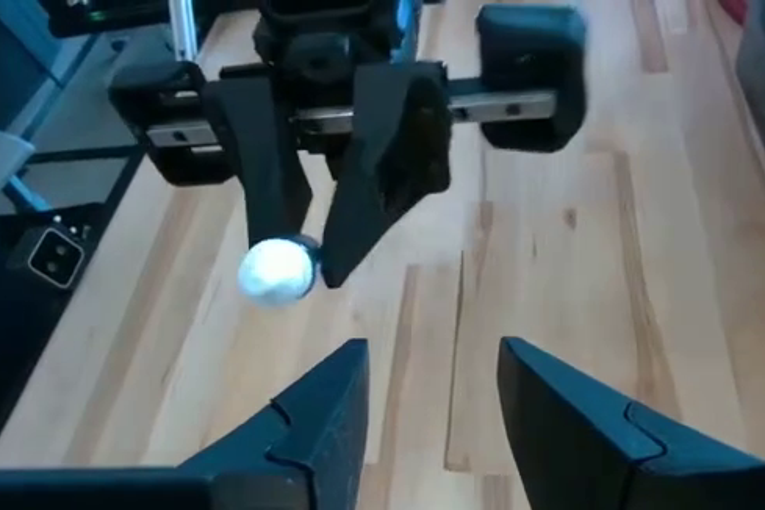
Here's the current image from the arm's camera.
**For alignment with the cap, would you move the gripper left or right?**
left

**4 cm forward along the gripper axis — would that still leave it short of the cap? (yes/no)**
no

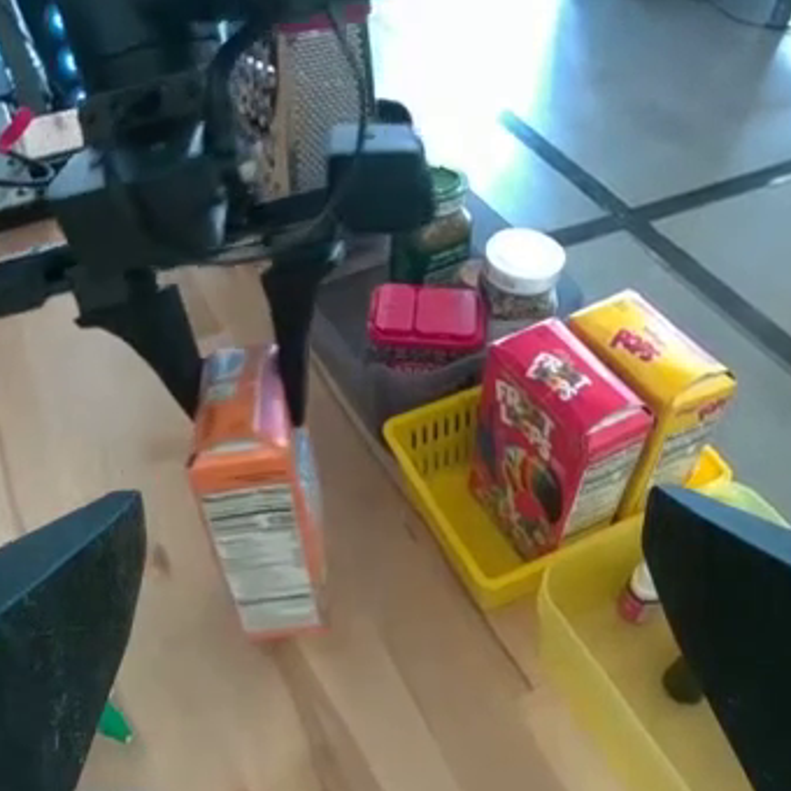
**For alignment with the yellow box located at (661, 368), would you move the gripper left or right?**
right

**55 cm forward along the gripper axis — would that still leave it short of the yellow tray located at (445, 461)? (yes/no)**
no

